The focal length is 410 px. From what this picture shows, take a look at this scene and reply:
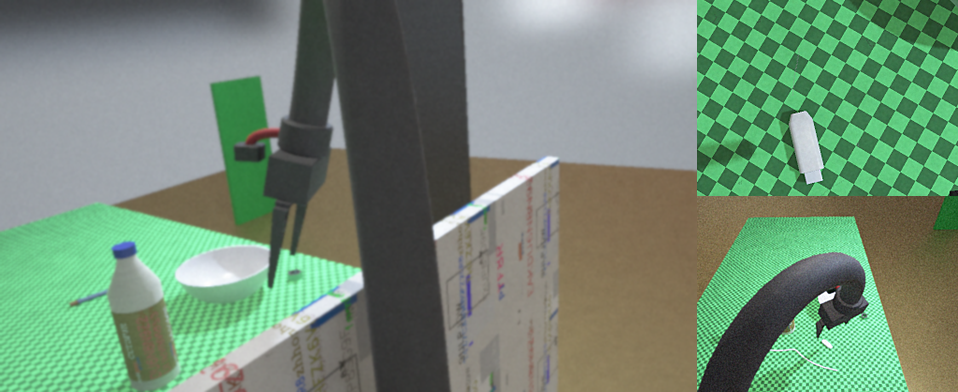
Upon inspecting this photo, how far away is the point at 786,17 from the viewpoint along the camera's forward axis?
286 millimetres

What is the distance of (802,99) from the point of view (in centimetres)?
28.0

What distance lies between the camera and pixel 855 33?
0.938ft

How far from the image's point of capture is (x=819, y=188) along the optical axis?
274 millimetres

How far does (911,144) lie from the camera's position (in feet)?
0.913

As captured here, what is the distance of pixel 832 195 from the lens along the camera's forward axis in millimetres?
273

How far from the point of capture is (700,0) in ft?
0.939

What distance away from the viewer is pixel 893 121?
0.918 ft

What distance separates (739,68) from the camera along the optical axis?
28.1 cm
